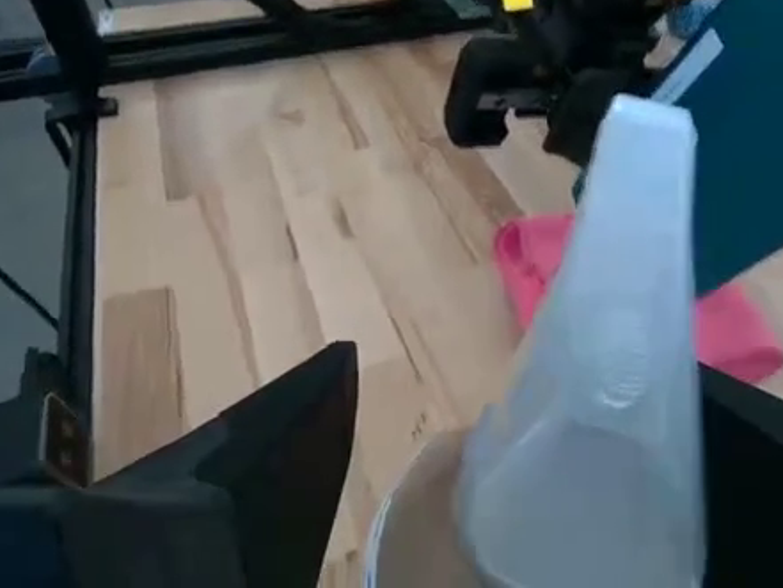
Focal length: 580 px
Question: Which way is the pink cloth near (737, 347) from the gripper, left or right? Format: JSON
Answer: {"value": "right"}

Question: How distant is the bottle from the gripper fingertips, in m? Format: JSON
Answer: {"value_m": 0.037}

Question: How far does the TCP still need to travel forward to reach the level of the pink cloth, in m? Format: JSON
Answer: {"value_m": 0.216}

